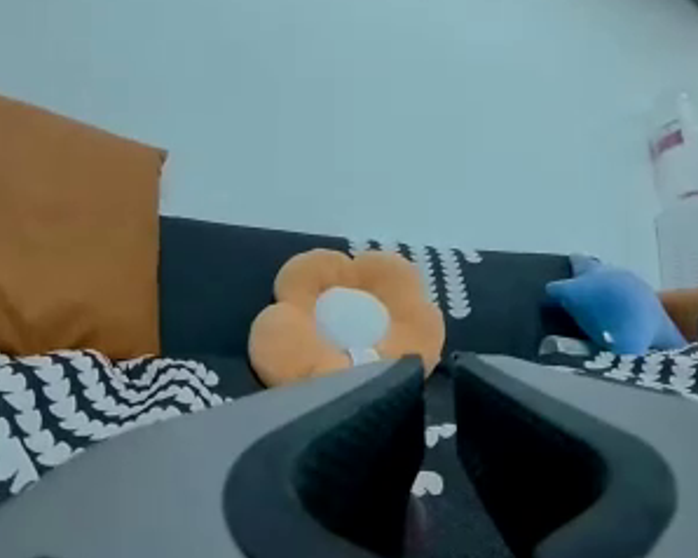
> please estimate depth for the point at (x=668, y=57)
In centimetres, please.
Close to 106.7 centimetres.
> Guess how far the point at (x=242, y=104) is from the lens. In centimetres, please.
It's about 71.2 centimetres away.
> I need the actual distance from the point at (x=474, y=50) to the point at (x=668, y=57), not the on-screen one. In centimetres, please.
Approximately 133.0 centimetres.
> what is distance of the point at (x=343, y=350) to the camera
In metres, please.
0.548 metres from the camera.
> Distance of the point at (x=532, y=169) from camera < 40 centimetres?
No.
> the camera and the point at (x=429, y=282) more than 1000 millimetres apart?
No.
